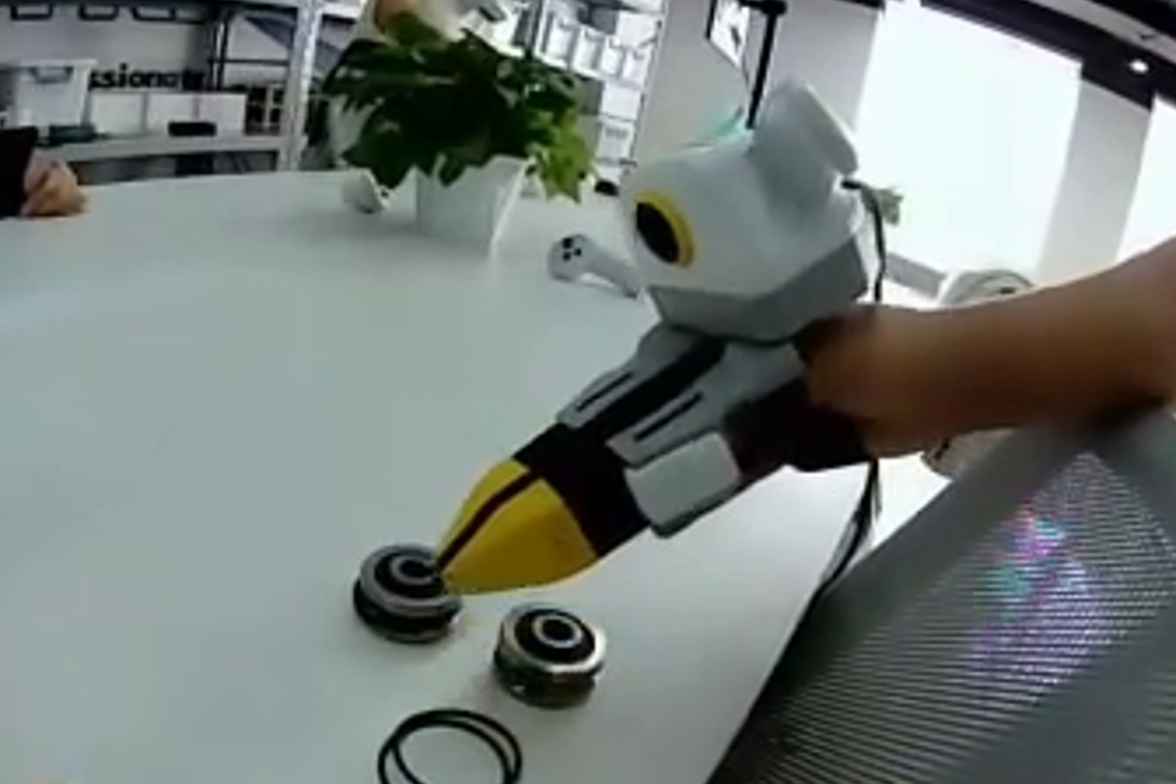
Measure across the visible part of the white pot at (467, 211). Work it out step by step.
Actual size ≈ 13.3 cm
Edge pixels: (416, 217), (513, 201)
Size in the image = √((513 − 416)² + (217 − 201)²) = 98 px
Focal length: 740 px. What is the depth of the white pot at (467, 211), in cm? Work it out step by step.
Depth = focal length × actual size / size in the image = 740 × 13.3 / 98 = 100.4 cm
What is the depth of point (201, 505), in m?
0.333
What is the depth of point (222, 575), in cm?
29.2
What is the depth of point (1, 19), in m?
1.770
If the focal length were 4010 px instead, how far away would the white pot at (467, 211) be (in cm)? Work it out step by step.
Depth = focal length × actual size / size in the image = 4010 × 13.3 / 98 = 544.2 cm
